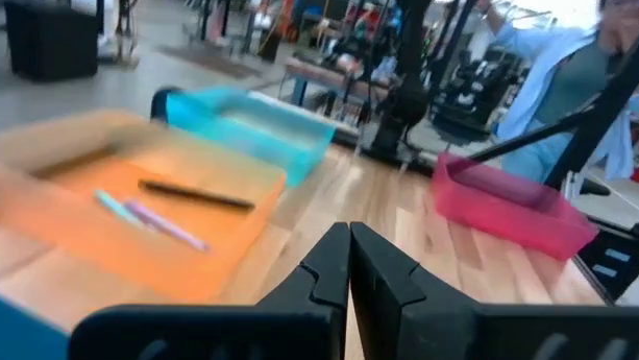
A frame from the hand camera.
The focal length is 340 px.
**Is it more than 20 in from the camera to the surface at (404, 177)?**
Yep.

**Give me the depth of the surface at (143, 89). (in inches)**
123.2 in.

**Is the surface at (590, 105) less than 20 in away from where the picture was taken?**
Nope.

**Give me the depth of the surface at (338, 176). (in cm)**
62.3 cm.

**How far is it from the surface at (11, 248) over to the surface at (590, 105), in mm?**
891 mm.

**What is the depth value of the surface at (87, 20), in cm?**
284.1 cm.

